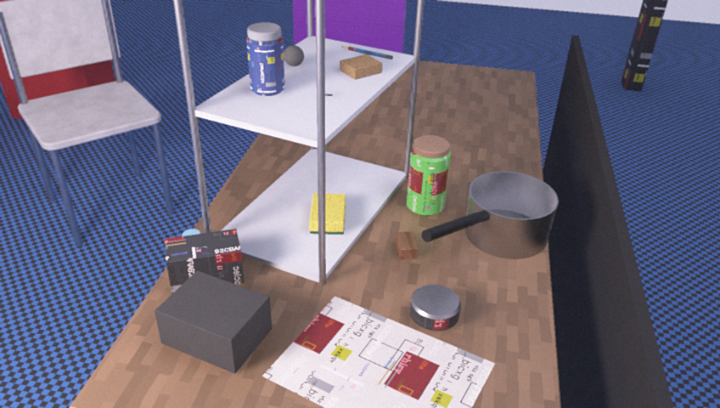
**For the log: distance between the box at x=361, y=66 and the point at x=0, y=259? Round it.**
About 1.92 m

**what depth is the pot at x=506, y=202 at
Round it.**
About 1.36 m

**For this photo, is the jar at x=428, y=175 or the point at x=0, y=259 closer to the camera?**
The jar at x=428, y=175

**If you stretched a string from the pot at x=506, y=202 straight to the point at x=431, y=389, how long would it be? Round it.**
About 0.52 m

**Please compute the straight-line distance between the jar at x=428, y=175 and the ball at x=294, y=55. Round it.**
About 0.35 m

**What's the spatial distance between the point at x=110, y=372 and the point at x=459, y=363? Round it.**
About 0.54 m

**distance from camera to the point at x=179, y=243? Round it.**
About 1.13 m

